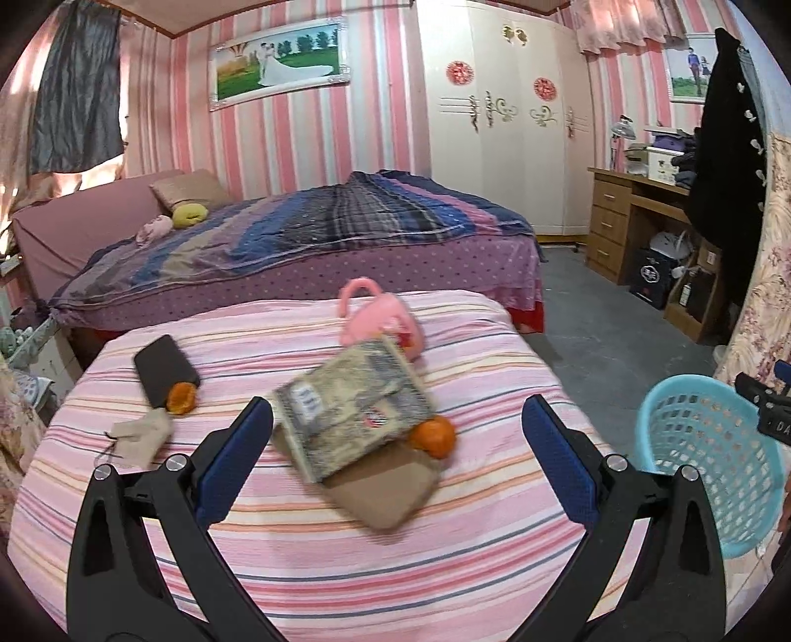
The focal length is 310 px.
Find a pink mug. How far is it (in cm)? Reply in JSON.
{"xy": [380, 316], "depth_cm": 30.7}
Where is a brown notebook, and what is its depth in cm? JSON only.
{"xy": [383, 489], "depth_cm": 20.4}
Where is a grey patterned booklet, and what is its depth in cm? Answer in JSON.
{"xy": [353, 420], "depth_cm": 23.5}
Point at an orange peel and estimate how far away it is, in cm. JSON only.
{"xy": [435, 434], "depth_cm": 22.3}
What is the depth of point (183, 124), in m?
1.990
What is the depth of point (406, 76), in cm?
215.7
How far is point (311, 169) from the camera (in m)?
2.475
